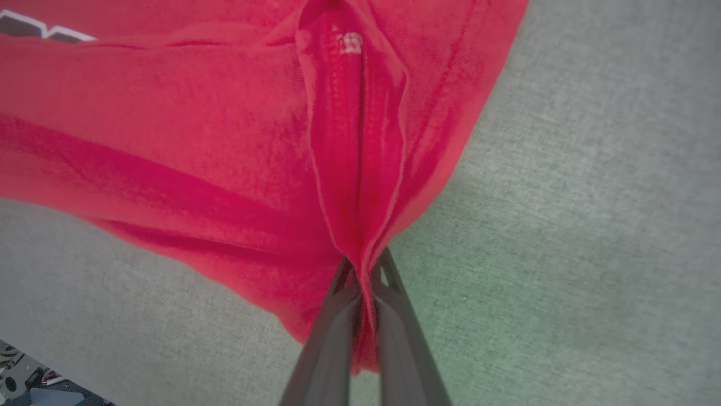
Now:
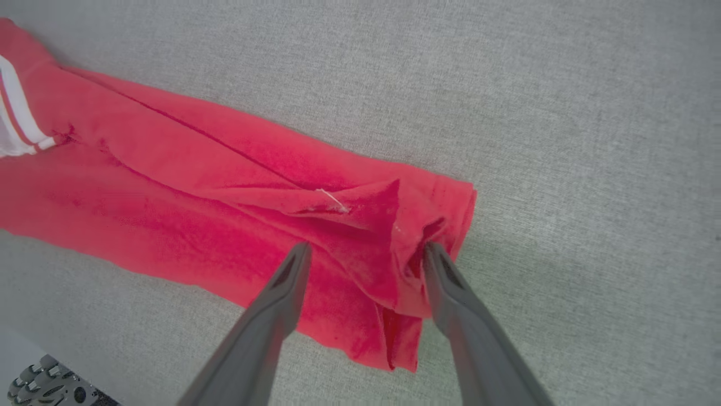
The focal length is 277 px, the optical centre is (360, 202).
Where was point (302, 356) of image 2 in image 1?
[246, 330]
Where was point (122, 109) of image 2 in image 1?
out of view
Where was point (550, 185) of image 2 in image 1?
[591, 101]
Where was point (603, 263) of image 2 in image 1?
[646, 213]
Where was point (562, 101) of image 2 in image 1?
out of view
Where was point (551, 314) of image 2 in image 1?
[569, 279]
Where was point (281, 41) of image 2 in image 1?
out of view
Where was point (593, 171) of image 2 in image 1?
[651, 84]
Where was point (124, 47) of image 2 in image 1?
out of view
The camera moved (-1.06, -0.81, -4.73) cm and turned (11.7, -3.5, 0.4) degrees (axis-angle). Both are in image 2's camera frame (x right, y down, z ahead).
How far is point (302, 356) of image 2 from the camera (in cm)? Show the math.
Same point in image 1: (246, 330)
Lens distortion: small
With the camera's turn undone = (246, 330) rotated by (-11.7, 3.5, -0.4) degrees = (254, 403)
Parallax in x = 254 - 302 = -48 px
Pixels from centre = 254 - 360 = -106 px
Depth = (focal length * move right - pixels from centre * move ahead) / parallax = (277 * (-1.06) - (-106) * (-4.73)) / (-48) = (-293.62 - 501.38) / (-48) = -795 / (-48) = 16.6 cm
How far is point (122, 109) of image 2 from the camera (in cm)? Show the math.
Same point in image 1: out of view, so can't triangulate
Depth ~ 18.0 cm
